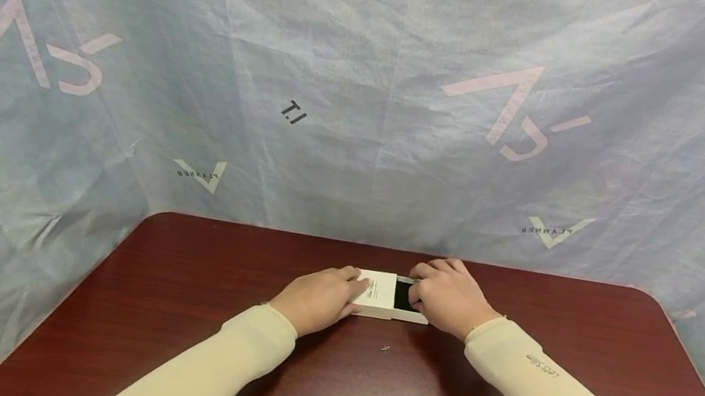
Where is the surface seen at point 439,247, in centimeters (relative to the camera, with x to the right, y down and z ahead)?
(16.8, 10.6, 73.7)

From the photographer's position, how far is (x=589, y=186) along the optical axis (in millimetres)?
581

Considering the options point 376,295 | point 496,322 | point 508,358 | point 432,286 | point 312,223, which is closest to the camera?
point 508,358

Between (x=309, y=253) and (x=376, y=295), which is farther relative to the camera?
(x=309, y=253)

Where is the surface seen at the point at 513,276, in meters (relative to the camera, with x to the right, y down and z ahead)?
(0.323, 0.174, 0.759)

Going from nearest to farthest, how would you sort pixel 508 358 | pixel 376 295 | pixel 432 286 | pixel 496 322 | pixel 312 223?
1. pixel 508 358
2. pixel 496 322
3. pixel 432 286
4. pixel 376 295
5. pixel 312 223

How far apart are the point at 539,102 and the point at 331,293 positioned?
1.253 ft

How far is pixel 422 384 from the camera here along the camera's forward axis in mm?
546

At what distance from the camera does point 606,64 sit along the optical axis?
0.41 meters

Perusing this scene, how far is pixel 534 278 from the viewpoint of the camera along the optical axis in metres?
0.75

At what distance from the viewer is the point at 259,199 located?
0.72 metres

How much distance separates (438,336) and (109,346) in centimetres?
48.2

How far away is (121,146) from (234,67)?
288mm

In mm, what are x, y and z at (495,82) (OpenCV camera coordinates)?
(170, -152, 455)

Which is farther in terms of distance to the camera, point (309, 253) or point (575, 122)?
point (309, 253)

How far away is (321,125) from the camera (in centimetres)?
54.5

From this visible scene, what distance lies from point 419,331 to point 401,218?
209mm

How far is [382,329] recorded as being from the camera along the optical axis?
0.61m

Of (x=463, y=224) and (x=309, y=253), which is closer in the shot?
(x=463, y=224)

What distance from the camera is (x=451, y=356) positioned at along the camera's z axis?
58.7cm

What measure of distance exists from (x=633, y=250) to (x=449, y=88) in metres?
0.49

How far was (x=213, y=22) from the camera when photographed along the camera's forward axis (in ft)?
1.54

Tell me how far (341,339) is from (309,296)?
5.01 inches
